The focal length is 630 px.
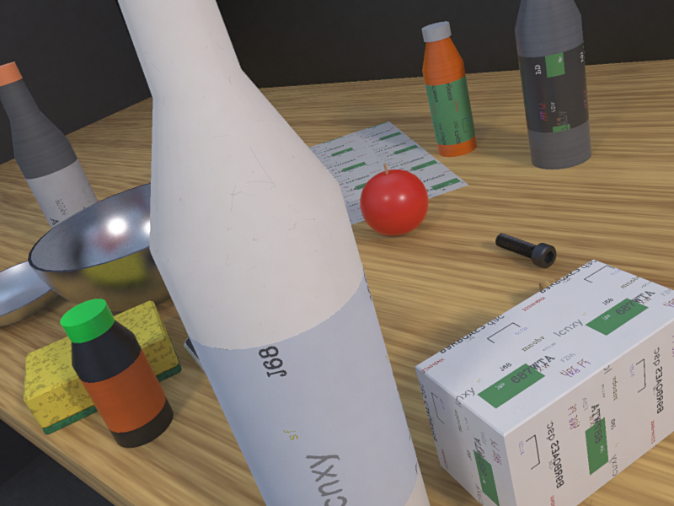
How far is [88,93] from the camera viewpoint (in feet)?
4.96

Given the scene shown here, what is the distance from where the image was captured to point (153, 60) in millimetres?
202

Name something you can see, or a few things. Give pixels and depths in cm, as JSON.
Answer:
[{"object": "bolt", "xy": [529, 250], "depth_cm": 49.2}, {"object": "bottle", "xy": [43, 153], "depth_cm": 67.9}]

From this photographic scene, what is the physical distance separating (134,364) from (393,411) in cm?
21.3

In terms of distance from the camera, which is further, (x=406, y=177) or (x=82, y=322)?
(x=406, y=177)

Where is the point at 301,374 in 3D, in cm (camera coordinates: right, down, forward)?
(-1.3, 4.5, 23.2)

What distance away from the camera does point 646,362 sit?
29.5 centimetres

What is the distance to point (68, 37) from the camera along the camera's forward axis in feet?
4.80

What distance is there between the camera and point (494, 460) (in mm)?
281

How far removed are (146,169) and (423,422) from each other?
790 mm

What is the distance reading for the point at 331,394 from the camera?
0.24 meters

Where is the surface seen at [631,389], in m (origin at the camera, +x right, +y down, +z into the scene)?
(0.139, 0.064, 0.296)

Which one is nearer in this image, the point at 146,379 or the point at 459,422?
the point at 459,422

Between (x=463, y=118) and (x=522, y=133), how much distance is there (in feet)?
0.27

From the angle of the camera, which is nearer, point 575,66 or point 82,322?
point 82,322

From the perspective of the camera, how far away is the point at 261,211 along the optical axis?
0.684 feet

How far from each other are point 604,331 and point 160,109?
0.737ft

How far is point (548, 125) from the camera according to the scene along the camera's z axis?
615 millimetres
